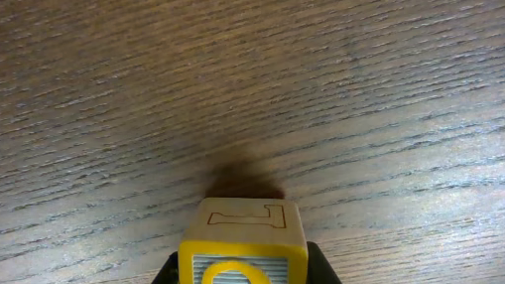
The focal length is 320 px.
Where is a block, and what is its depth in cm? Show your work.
Position in the image: (242, 252)
Edge pixels: (179, 264), (307, 264)
Size in pixels = 307 − 179 = 128 px
Actual size ≈ 3.0 cm
Distance = focal length × actual size / size in pixels = 320 × 3.0 / 128 = 7.5 cm
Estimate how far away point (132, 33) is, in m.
0.083
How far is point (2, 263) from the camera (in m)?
0.113
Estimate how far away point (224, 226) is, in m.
0.081
